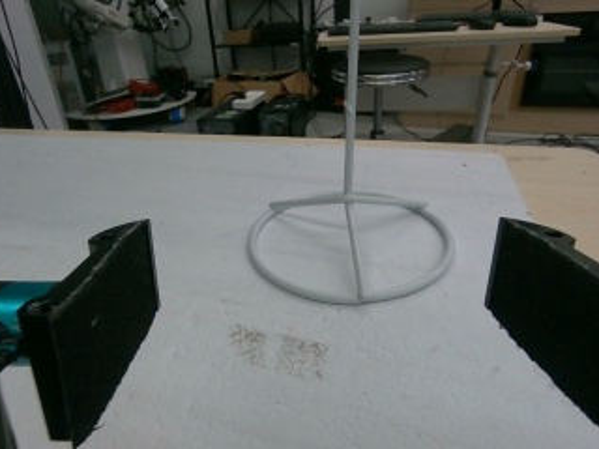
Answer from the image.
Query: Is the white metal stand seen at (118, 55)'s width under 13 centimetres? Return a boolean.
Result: false
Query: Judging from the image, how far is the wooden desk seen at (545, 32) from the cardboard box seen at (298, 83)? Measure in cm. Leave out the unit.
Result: 165.2
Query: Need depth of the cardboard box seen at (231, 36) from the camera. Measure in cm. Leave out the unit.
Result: 289.8
